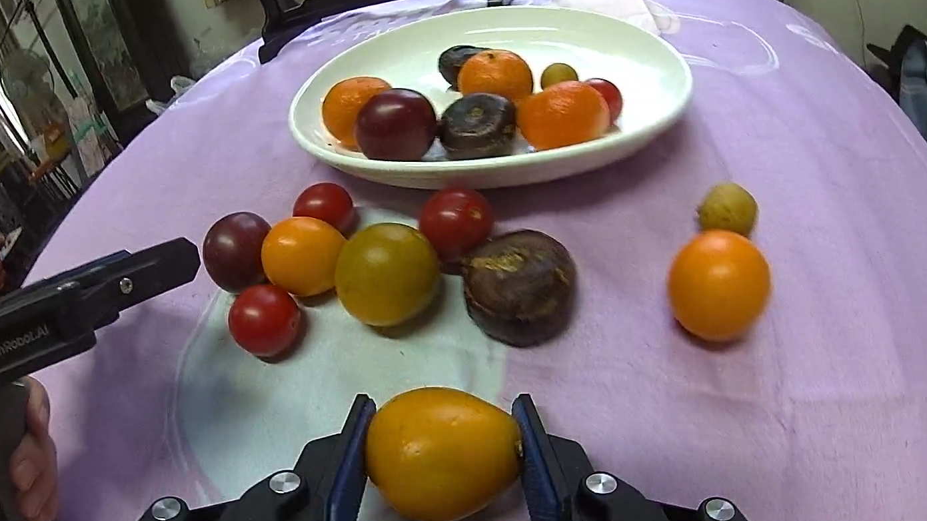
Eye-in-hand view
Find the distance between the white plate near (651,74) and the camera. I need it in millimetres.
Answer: 214 mm.
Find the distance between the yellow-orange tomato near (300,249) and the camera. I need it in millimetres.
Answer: 158 mm.
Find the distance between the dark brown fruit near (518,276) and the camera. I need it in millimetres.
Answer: 136 mm.
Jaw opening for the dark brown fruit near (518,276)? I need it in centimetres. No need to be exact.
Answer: 4 cm.
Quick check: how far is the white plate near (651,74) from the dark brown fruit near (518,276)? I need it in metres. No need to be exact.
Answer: 0.19 m.
